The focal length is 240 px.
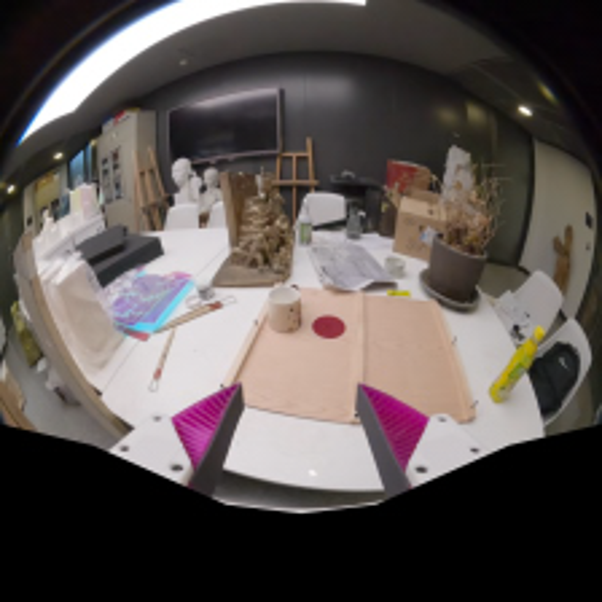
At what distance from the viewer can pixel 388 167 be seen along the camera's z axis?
2.010 m

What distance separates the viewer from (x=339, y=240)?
1.160 meters

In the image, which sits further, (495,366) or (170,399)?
(495,366)

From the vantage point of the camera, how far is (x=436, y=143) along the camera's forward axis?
1.935 meters

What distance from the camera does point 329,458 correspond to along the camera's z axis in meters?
0.348

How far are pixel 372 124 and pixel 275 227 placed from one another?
2175 mm

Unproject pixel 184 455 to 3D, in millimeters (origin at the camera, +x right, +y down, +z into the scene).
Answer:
(-47, 63, 70)

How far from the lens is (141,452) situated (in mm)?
62

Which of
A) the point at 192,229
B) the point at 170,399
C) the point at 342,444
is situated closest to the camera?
the point at 342,444

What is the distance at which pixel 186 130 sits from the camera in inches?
81.13

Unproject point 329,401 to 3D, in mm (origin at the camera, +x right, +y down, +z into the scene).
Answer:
(57, 209, 451)

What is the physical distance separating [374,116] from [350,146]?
1.649ft

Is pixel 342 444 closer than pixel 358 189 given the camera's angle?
Yes

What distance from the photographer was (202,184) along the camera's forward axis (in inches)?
101.36

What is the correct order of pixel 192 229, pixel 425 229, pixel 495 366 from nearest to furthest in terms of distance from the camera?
1. pixel 495 366
2. pixel 425 229
3. pixel 192 229

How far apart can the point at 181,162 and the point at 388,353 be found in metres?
2.783

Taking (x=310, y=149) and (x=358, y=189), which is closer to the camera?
(x=310, y=149)

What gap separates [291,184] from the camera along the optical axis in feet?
8.059

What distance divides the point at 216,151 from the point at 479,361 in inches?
118.78

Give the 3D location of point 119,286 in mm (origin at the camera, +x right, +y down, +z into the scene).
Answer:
(-775, -60, 774)

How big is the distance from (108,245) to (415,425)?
51.75 inches

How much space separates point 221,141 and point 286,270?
93.42 inches

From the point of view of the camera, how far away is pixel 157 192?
96.91 inches
